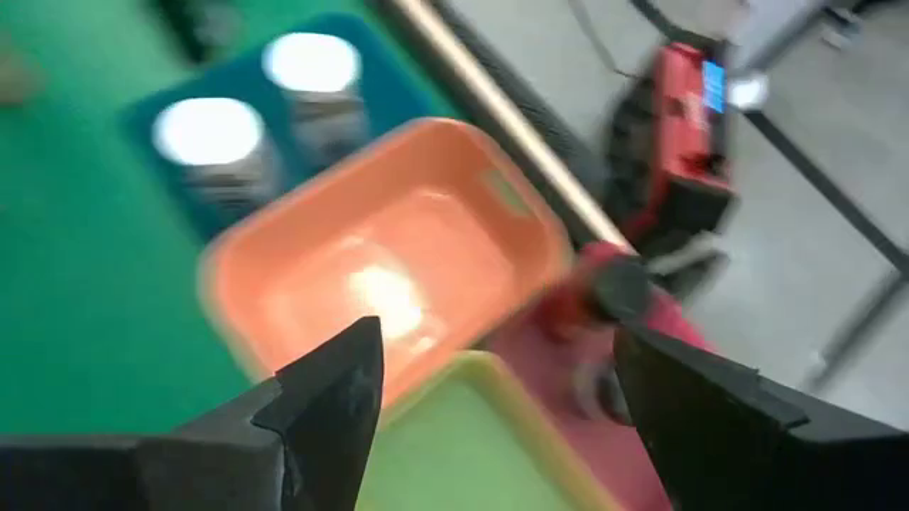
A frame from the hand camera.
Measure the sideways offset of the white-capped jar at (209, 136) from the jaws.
15.7 centimetres left

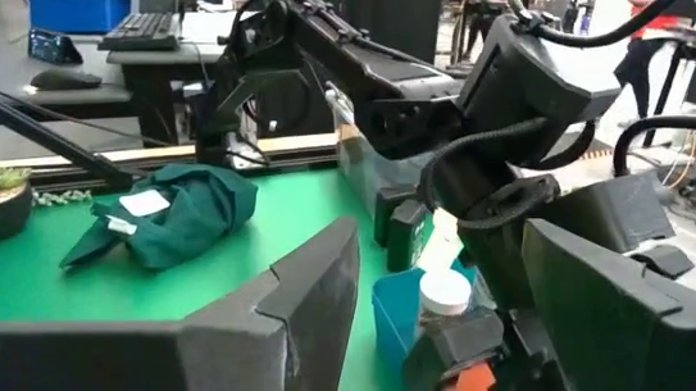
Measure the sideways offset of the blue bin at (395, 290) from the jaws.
2.4 centimetres left

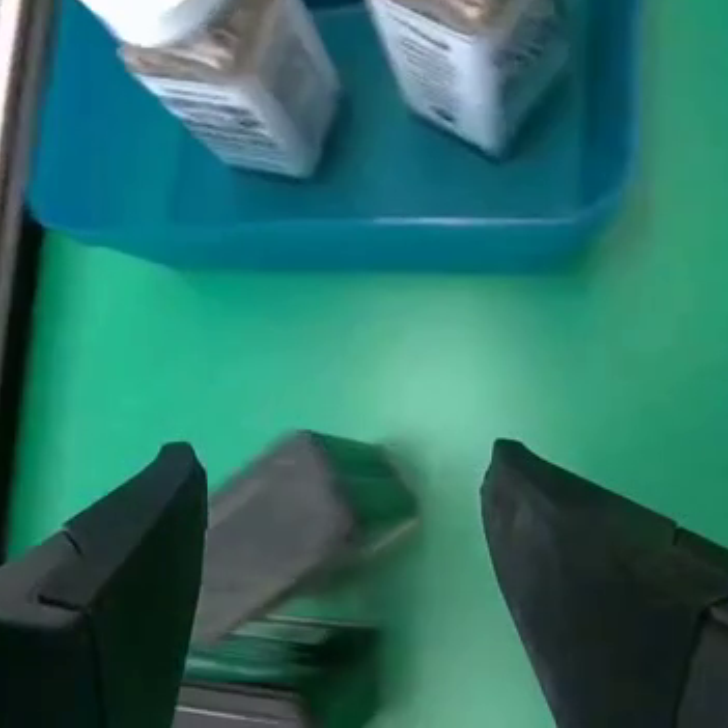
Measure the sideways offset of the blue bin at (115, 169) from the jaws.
7.7 centimetres left

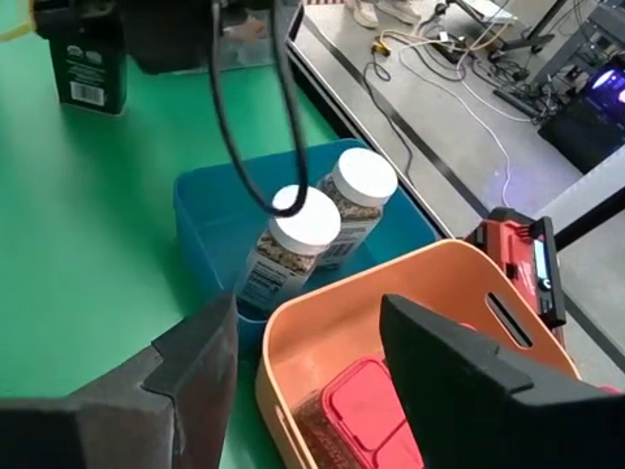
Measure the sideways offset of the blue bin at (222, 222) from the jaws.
5.6 centimetres left

